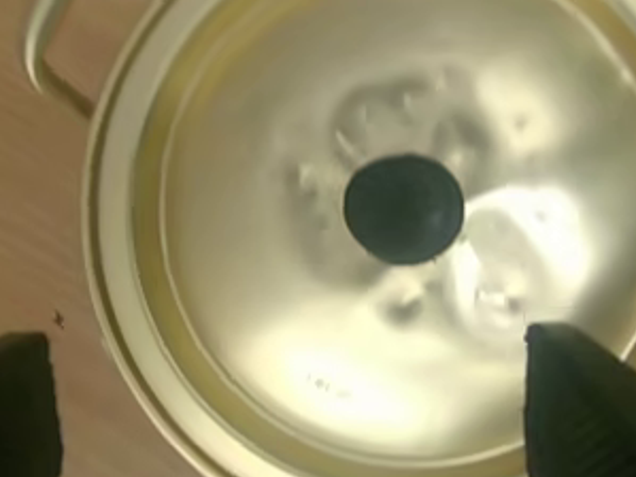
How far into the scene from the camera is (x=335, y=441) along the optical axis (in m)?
0.220

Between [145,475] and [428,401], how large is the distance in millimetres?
134

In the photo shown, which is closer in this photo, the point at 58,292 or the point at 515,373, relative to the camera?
the point at 515,373

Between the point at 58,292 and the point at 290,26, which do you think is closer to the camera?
the point at 290,26

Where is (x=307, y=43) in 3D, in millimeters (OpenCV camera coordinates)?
(-3, -51, 213)

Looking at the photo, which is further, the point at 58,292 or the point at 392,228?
the point at 58,292

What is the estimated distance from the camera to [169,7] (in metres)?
0.215

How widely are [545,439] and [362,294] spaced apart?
102 millimetres

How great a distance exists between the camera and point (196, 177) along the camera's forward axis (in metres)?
0.222

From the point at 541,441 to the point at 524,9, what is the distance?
0.126 metres

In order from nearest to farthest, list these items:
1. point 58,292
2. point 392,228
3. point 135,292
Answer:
point 392,228
point 135,292
point 58,292

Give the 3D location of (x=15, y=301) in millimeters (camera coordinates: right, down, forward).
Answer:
(-109, 22, 311)

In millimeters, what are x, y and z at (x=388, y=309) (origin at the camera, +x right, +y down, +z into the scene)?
(18, 18, 209)

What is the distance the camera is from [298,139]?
213 millimetres

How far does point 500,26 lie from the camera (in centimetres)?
20.4

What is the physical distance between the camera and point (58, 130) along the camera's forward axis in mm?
305

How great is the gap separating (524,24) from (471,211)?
5.0 cm

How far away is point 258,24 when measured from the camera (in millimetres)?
216

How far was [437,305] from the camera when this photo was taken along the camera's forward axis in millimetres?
207

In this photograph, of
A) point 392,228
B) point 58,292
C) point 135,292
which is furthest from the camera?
point 58,292

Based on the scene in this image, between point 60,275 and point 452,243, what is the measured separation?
0.571 feet

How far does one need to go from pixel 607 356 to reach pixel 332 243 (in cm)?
11.6

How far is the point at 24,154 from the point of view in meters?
0.308
